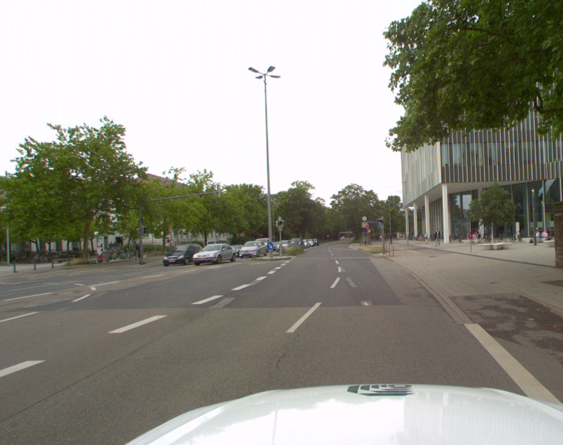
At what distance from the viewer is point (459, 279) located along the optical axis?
1167 centimetres

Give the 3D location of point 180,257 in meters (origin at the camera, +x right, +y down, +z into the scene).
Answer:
(-6.93, 2.59, 31.57)

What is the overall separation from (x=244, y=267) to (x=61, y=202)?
63.9 ft

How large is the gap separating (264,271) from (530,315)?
1438 centimetres

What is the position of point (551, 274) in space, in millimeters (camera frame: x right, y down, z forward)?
(8199, 1564, 10416)

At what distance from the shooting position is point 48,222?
114ft

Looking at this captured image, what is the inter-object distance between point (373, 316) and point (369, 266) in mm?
13022

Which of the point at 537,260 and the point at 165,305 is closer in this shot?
the point at 165,305

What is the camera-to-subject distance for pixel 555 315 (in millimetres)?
6151

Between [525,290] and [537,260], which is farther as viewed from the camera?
[537,260]

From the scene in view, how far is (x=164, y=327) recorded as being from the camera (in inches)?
291

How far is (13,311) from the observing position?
422 inches

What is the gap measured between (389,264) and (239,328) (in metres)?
15.3

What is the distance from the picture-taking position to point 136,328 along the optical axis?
7.54 m

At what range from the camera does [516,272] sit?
458 inches

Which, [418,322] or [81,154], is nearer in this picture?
[418,322]

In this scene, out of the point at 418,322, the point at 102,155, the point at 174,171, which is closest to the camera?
the point at 418,322

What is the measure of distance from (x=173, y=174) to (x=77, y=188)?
18038 mm

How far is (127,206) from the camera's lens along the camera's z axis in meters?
35.9

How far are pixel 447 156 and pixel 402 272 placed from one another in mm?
40220

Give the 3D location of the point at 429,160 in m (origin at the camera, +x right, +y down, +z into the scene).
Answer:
(22.64, -9.44, 56.82)

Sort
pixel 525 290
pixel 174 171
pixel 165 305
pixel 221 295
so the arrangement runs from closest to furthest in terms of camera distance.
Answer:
pixel 525 290 → pixel 165 305 → pixel 221 295 → pixel 174 171

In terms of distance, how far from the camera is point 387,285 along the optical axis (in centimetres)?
1167
